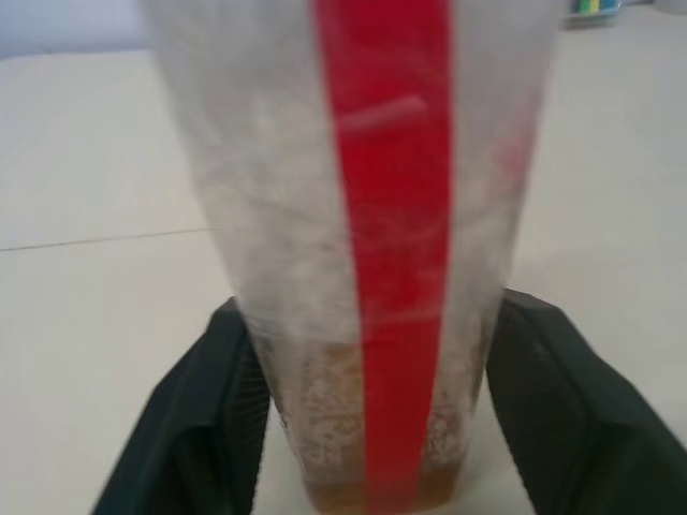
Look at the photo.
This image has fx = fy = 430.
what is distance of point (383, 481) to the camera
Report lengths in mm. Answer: 80 millimeters.
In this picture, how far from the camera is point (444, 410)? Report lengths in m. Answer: 0.072 meters.
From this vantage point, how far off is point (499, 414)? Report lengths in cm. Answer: 7.4 centimeters.
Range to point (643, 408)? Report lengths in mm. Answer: 63 millimeters.
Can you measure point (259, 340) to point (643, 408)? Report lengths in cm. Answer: 6.0 centimeters.
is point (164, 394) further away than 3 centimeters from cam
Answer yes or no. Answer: Yes.
